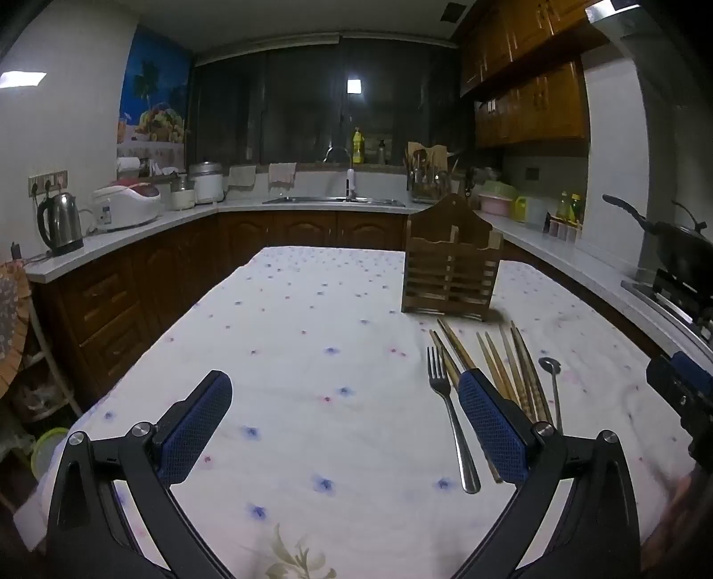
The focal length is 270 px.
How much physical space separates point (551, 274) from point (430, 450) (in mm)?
727

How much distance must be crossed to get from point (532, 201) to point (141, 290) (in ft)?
5.909

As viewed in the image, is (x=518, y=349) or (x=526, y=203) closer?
(x=518, y=349)

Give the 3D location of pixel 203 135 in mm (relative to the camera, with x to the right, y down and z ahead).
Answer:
(-1222, -1378, 1890)

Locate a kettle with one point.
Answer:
[60, 222]

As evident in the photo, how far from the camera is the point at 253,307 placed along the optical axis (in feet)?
1.351

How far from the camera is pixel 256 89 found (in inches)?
68.89

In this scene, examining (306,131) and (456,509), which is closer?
(456,509)

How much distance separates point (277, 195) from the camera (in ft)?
6.313

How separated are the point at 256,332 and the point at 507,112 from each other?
1.765m

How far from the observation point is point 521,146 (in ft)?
4.007

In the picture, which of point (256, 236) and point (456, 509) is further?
point (256, 236)

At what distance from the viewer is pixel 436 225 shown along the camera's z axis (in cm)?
41.7

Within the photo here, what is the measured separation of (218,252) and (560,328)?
1658 millimetres

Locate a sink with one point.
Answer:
(334, 200)

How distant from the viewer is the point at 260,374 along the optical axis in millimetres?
274

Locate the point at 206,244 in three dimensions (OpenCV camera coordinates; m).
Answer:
(-0.766, -0.268, 1.384)

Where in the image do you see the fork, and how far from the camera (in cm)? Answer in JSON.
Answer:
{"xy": [450, 414], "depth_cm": 22.6}

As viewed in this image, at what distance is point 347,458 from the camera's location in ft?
0.614

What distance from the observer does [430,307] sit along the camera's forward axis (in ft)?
1.347
